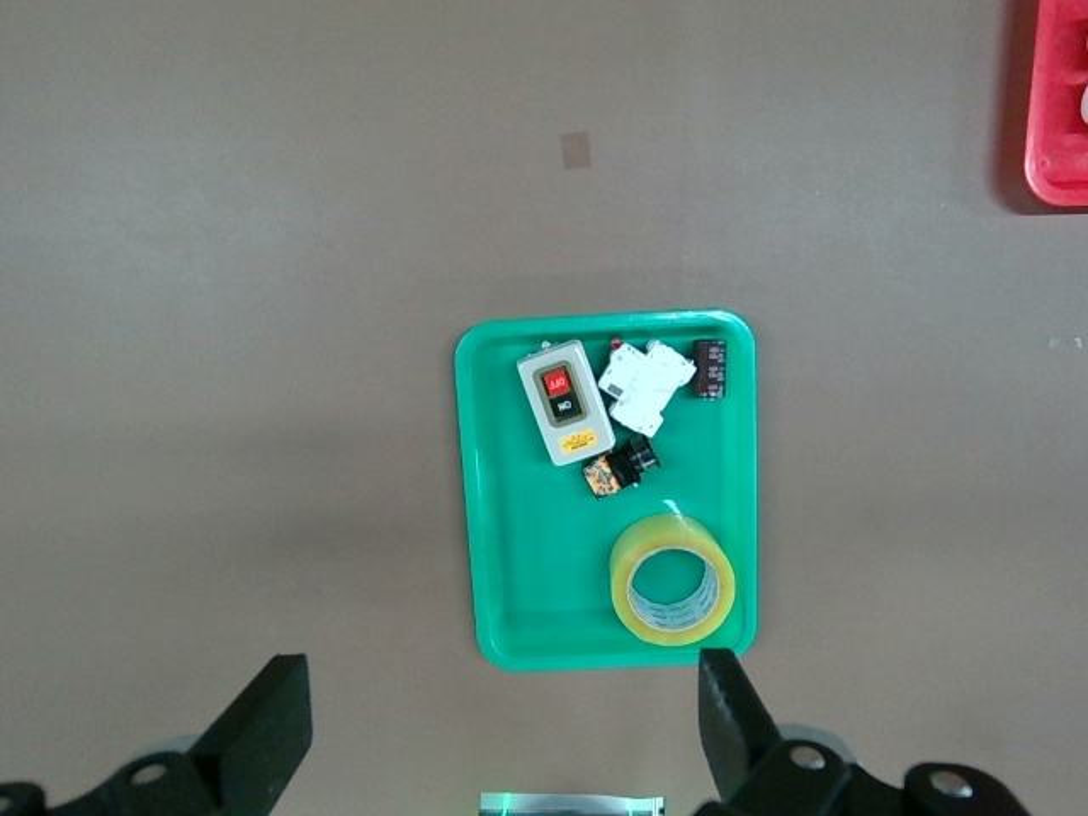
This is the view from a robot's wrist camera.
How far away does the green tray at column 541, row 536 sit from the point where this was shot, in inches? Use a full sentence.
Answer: The z-distance from the camera to the green tray at column 541, row 536 is 25.0in.
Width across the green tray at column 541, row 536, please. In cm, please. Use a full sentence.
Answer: The estimated width of the green tray at column 541, row 536 is 26.6cm.
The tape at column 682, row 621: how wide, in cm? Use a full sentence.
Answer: To fit around the tape at column 682, row 621, the fingers should spread 11.1cm.
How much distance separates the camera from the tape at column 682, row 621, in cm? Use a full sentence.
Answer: From the viewpoint of this photo, the tape at column 682, row 621 is 61.1cm away.
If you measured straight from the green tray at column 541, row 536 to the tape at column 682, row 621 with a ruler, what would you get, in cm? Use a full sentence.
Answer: Measured point to point, the green tray at column 541, row 536 and the tape at column 682, row 621 are 15.3cm apart.
